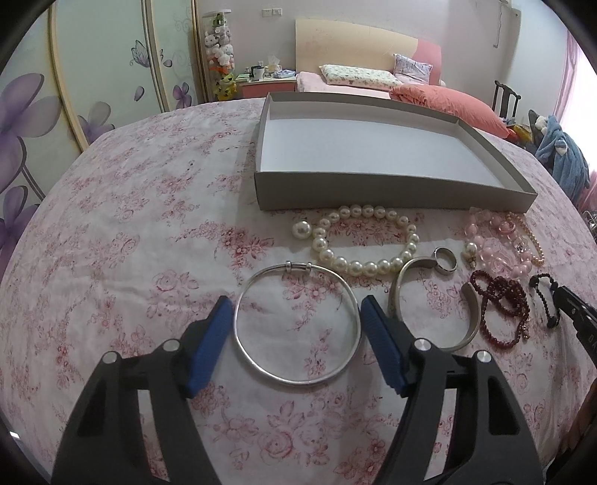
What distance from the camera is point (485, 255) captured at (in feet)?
0.45

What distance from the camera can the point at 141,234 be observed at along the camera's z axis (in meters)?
0.15

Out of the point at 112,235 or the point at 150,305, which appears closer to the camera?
the point at 150,305

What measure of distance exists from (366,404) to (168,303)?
12.6 centimetres

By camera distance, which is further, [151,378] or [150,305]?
[150,305]

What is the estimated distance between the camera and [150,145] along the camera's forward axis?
25.5 cm

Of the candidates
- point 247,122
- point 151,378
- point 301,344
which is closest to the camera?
point 151,378

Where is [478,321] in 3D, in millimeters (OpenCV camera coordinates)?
(115, 49, 105)

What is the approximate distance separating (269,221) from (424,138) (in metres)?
0.26

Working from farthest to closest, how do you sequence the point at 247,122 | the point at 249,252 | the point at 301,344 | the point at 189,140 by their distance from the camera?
the point at 247,122, the point at 189,140, the point at 249,252, the point at 301,344

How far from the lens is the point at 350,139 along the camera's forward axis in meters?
0.24

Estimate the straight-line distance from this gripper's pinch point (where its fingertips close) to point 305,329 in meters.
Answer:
0.02

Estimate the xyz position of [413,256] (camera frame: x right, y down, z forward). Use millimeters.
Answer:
(81, 9, 145)

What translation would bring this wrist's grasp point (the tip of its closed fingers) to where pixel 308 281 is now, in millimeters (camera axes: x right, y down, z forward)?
(7, -13, 4)

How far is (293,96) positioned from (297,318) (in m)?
0.29

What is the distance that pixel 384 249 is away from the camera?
0.488ft

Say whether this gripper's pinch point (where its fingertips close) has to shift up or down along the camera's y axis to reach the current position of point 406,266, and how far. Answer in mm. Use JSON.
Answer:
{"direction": "up", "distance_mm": 20}

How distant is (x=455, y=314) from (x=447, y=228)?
3.02 inches

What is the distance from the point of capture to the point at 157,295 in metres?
0.12

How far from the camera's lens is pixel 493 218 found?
0.538ft

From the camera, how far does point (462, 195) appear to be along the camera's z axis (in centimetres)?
15.9

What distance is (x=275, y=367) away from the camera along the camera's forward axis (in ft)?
0.34

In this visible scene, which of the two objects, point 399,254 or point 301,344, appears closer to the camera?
point 301,344

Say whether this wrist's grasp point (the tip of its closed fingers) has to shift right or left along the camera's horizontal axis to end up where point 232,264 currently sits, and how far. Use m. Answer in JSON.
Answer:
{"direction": "left", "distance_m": 0.041}

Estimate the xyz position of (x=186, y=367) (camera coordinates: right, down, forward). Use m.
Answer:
(-0.037, 0.041, 0.061)

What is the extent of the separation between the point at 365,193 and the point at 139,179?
230 millimetres

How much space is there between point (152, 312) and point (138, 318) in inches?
0.47
